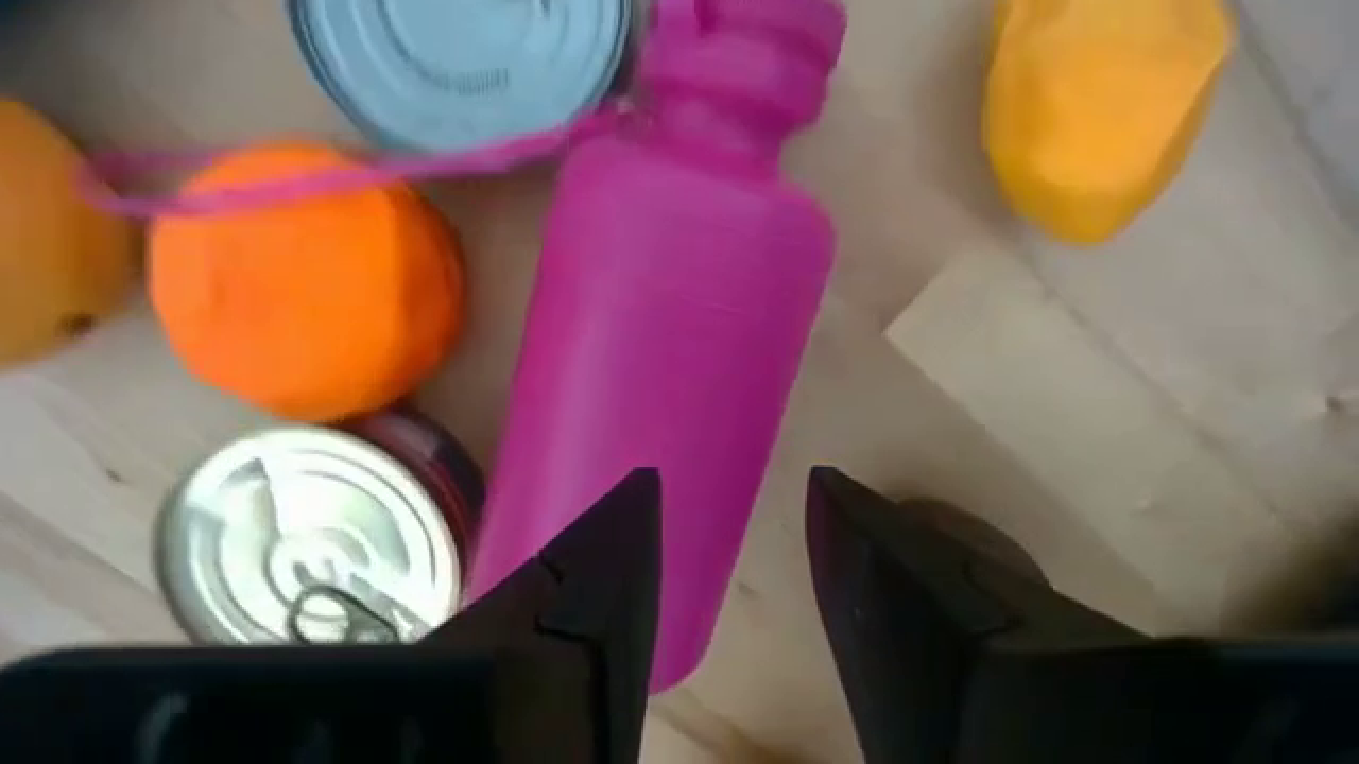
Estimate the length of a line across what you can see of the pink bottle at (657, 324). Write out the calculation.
True size ≈ 6.6 cm
Edge pixels: (533, 292), (800, 361)
Apparent size = sqrt((800 - 533)^2 + (361 - 292)^2) = 276 px
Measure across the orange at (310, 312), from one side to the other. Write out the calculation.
True size ≈ 5.4 cm
Edge pixels: (294, 202), (326, 421)
Apparent size = sqrt((326 - 294)^2 + (421 - 202)^2) = 221 px
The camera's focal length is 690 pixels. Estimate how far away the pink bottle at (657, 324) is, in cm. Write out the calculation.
Depth = focal length * true size / apparent size = 690 * 6.6 / 276 = 16.5 cm
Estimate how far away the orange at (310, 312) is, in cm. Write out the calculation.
Depth = focal length * true size / apparent size = 690 * 5.4 / 221 = 16.9 cm
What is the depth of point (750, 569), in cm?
24.7
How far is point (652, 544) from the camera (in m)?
0.089
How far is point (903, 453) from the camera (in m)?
0.236
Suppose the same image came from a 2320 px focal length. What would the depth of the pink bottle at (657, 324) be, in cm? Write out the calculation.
Depth = focal length * true size / apparent size = 2320 * 6.6 / 276 = 55.5 cm
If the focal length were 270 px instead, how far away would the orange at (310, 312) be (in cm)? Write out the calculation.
Depth = focal length * true size / apparent size = 270 * 5.4 / 221 = 6.6 cm
